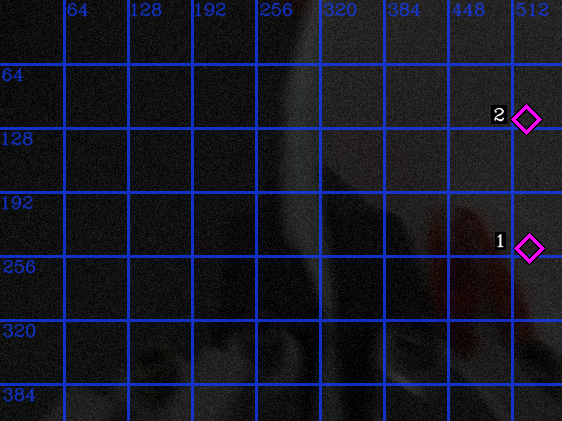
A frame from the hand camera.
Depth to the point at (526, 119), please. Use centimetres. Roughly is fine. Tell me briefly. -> Relative to the camera, the point at (526, 119) sits at a depth of 21 cm.
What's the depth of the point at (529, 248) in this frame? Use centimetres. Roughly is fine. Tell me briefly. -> The point at (529, 248) appears at a camera distance of 22 cm.
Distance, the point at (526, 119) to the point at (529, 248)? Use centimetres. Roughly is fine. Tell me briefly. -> The estimated distance from the point at (529, 248) to the point at (526, 119) is 4 cm.
